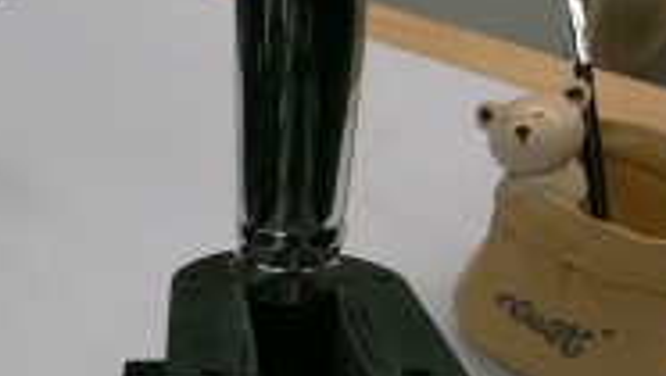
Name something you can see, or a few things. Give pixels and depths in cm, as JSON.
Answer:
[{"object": "slim brush handle", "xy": [295, 112], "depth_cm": 8.5}]

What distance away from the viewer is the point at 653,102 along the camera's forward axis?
513 mm

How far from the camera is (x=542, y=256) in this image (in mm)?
262

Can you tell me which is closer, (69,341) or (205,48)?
(69,341)

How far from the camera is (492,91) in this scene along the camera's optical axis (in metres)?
0.480

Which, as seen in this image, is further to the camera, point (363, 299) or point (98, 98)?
point (98, 98)

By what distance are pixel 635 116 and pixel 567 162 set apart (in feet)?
0.861

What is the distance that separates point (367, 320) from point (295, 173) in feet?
0.060

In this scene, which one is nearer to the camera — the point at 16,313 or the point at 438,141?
the point at 16,313

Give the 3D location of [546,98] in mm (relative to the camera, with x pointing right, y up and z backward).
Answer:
(63, 26, -254)

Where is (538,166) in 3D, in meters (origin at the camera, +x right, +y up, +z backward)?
(0.061, 0.006, -0.252)

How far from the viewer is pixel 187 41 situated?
0.531 meters

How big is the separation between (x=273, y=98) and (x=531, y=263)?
0.645ft

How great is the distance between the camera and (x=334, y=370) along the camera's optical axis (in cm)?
9.2

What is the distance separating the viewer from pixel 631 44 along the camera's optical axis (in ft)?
5.838

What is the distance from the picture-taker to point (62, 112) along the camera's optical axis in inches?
17.61

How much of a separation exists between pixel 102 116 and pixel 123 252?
0.131m

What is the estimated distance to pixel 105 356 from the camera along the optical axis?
29.0 cm
